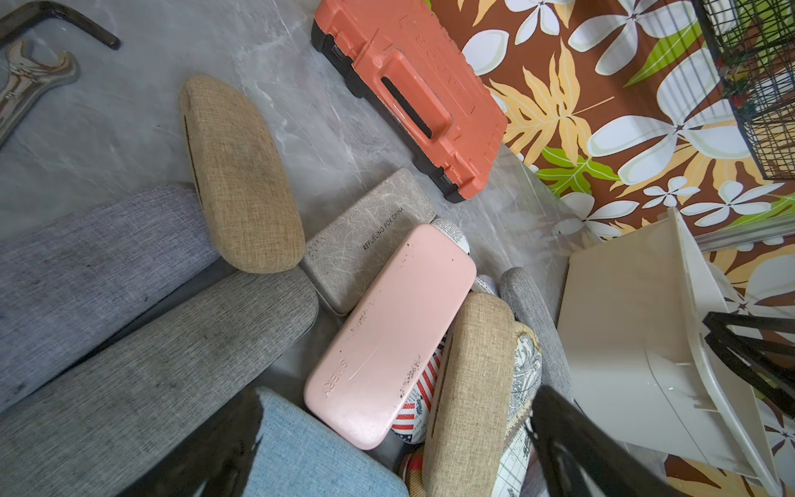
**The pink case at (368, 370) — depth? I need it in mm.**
206 millimetres

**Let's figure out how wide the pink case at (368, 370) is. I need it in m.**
0.070 metres

